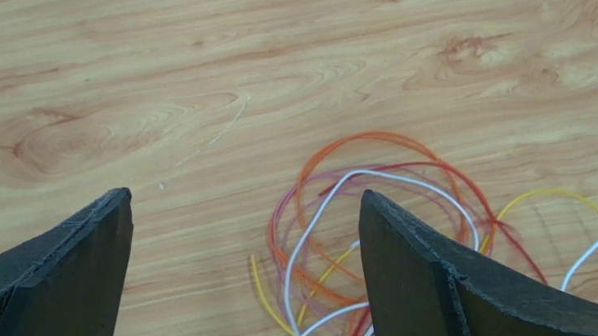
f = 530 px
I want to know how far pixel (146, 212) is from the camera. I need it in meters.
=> Approx. 0.320m.
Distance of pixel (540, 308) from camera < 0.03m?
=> No.
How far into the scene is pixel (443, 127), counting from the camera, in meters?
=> Approx. 0.362m.
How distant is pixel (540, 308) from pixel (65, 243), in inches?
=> Approx. 3.2in.
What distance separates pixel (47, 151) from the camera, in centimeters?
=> Approx. 33.2cm.
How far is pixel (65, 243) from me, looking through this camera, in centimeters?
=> Approx. 9.9cm.
